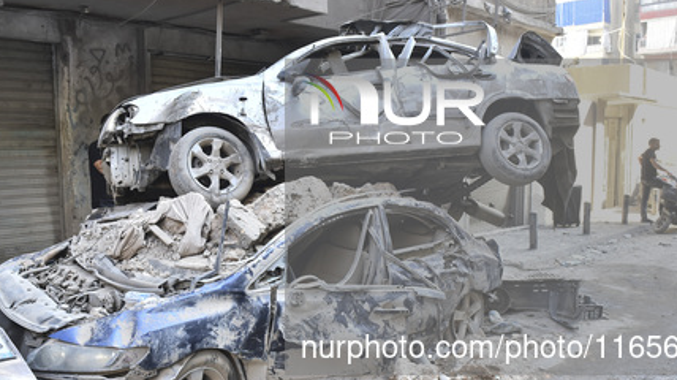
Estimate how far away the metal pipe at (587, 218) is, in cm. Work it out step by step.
Edges: (587, 201), (586, 235)
True span ≈ 35.6 cm
Span in pixels = √((587 - 586)² + (235 - 201)²) = 34 px
Focal length ≈ 680 px
Depth = focal length · true span / span in pixels = 680 · 35.6 / 34 = 712.0 cm
